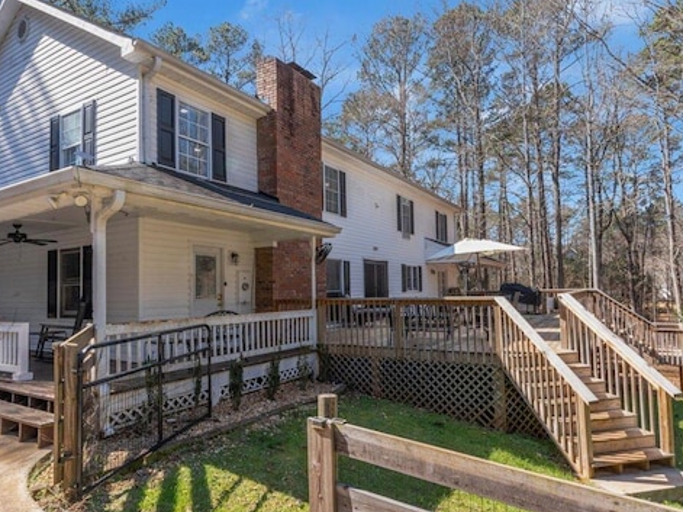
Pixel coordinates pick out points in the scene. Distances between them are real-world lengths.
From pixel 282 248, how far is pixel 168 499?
23.5 ft

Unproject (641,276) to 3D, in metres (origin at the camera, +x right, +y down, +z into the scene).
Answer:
(18.16, 1.25, 28.35)

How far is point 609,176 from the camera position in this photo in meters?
25.0

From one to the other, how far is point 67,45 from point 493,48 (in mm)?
20317

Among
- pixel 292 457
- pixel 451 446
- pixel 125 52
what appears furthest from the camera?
pixel 125 52

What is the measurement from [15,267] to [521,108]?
2161 cm

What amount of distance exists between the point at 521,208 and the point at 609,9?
16.9 meters

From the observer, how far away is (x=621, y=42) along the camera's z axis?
1820 centimetres

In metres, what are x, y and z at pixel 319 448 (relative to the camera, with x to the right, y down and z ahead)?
(-0.12, 1.08, 2.57)

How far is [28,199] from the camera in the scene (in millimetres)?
6117

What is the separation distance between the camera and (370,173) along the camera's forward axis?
16009 millimetres

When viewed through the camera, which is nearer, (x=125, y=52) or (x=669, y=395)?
(x=669, y=395)

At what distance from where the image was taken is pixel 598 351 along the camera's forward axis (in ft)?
25.3

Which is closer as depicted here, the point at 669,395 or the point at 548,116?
the point at 669,395

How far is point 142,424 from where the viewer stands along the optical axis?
572cm

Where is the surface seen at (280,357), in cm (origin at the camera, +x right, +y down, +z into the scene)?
(-113, 189, 859)

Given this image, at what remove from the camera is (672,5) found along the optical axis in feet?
42.2

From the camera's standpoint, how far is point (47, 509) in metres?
4.09

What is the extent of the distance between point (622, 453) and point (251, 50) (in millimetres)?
23767

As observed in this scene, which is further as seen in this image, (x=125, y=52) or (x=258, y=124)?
(x=258, y=124)

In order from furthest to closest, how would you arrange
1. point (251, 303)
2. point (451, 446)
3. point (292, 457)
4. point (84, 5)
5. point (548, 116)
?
point (548, 116), point (84, 5), point (251, 303), point (451, 446), point (292, 457)

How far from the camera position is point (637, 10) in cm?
1357

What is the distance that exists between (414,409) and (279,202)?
5603 mm
